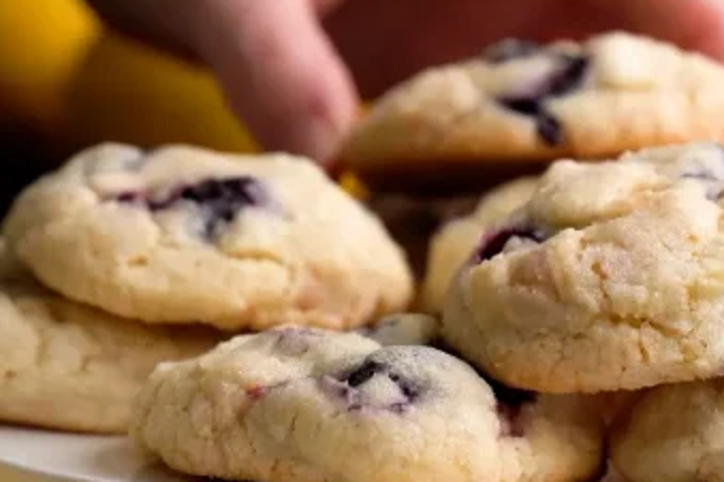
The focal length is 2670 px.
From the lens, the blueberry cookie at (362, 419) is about 33.7 cm away.
